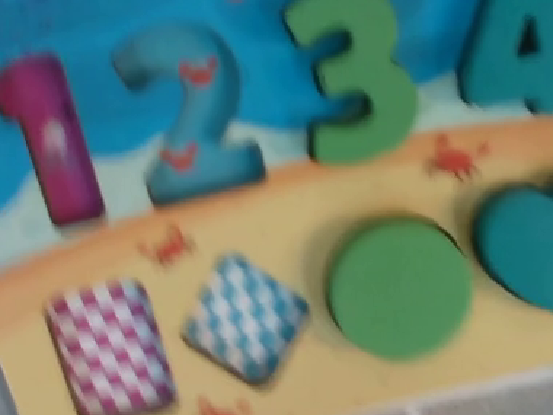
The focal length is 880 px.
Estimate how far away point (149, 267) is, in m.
0.208
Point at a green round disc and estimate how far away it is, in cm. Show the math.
Position in the image: (402, 287)
Edge pixels: (326, 288), (470, 288)
Span in pixels = 470 - 326 = 144 px
True span ≈ 3.4 cm
Depth = focal length × true span / span in pixels = 880 × 3.4 / 144 = 20.8 cm
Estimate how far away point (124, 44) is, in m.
0.197
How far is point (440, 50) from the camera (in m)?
0.201
